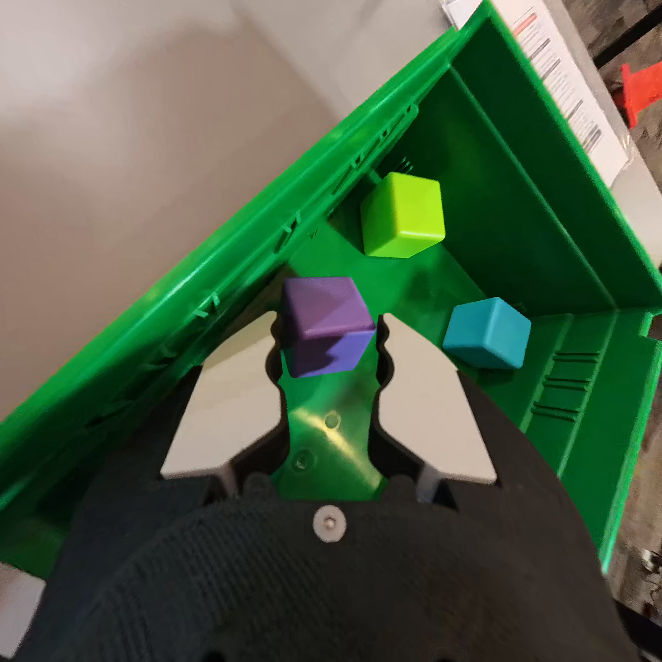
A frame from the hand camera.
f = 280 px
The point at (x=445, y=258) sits 24 cm from the camera.
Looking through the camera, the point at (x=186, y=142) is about 17 cm away.
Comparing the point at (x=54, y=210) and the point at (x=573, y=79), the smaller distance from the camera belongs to the point at (x=54, y=210).
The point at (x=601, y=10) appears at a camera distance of 194 cm.
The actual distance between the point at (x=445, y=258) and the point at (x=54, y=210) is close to 26 cm.
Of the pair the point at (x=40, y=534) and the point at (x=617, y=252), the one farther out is the point at (x=617, y=252).
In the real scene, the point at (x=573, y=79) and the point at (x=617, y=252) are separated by 35 cm, point to point.
